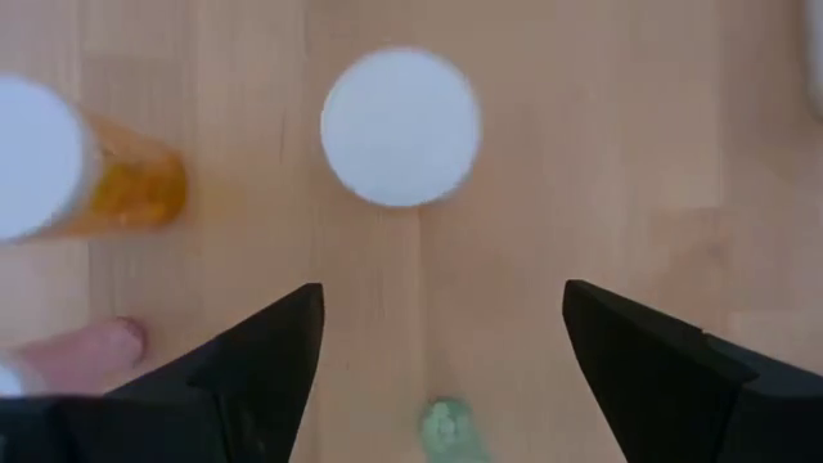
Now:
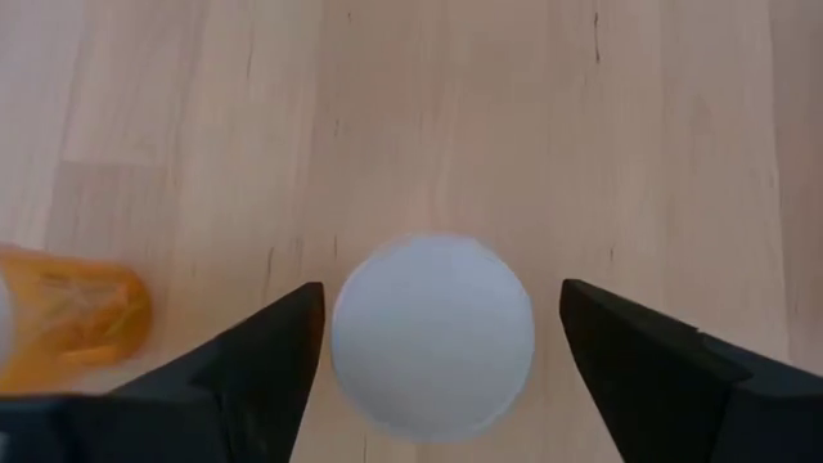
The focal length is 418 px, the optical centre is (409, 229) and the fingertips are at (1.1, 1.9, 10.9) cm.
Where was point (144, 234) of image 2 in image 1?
[168, 119]
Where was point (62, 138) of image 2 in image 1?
[79, 32]
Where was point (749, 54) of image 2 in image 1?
out of view
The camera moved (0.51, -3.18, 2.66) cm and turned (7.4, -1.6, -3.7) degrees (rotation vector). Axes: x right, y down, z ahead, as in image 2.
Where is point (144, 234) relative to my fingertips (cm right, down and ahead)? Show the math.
In image 1: (168, 119)
Lens distortion: small
Corrected for the turn = (168, 119) rotated by (-7.4, 1.6, 3.7) degrees = (195, 162)
Shift in y = 162 - 234 = -72 px
Pixels from centre = 162 - 229 = -67 px
Depth = (focal length * move down - pixels from centre * move ahead) / shift = (418 * (-3.18) - (-67) * 2.66) / (-72) = (-1329.24 - (-178.22)) / (-72) = -1151.02 / (-72) = 16.0 cm
Right of the camera: about -10.3 cm
Down from the camera: about 0.2 cm
From the fingertips = (right, down, depth) - fingertips = (-10.3, 0.2, 16.0) - (1.1, 1.9, 10.9) = (-11.4, -1.7, 5.1) cm
Would closing now pinch that exact spot? no
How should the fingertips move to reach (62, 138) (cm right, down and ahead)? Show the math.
In image 1: (79, 32)
Lens distortion: small
Corrected for the turn = (79, 32) rotated by (-7.4, 1.6, 3.7) degrees = (125, 79)
Shift in x = 125 - 62 = 63 px
Pixels from centre = 125 - 409 = -284 px
Depth = (focal length * move right - pixels from centre * move ahead) / shift = (418 * 0.51 - (-284) * 2.66) / 63 = (213.18 - (-755.44)) / 63 = 968.62 / 63 = 15.4 cm
Right of the camera: about -13.0 cm
Down from the camera: about -3.4 cm
From the fingertips = (right, down, depth) - fingertips = (-13.0, -3.4, 15.4) - (1.1, 1.9, 10.9) = (-14.1, -5.3, 4.5) cm
Would closing now pinch that exact spot? no
